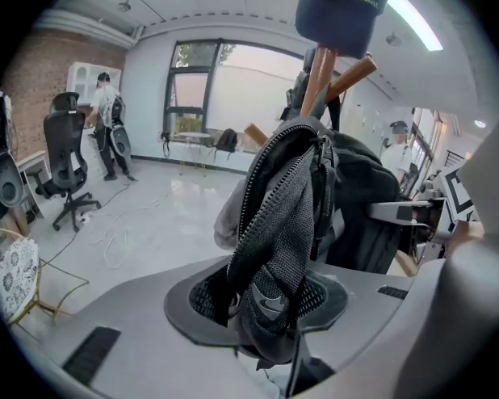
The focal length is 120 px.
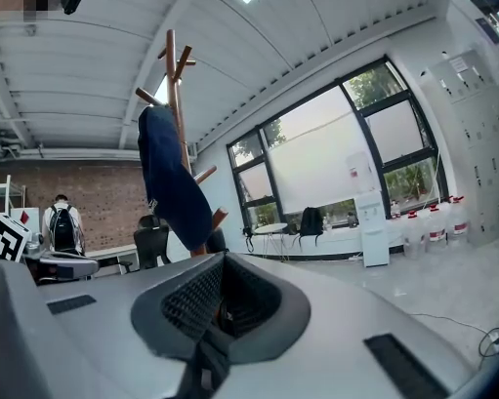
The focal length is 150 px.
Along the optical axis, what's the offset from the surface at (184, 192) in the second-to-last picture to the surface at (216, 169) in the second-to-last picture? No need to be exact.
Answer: Roughly 0.8 m.
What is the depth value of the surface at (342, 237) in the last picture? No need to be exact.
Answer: 1.9 m, roughly.
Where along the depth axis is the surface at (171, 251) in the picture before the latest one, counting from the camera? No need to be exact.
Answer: The camera is 0.8 m from the surface at (171, 251) in the picture before the latest one.
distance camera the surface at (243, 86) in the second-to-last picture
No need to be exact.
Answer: It's 1.7 m away.
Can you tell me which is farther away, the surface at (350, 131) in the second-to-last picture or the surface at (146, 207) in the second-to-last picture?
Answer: I think the surface at (350, 131) in the second-to-last picture.
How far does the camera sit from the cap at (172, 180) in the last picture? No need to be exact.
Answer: It's about 0.2 m away.
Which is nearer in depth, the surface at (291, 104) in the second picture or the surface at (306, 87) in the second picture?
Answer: Should be the surface at (306, 87) in the second picture.
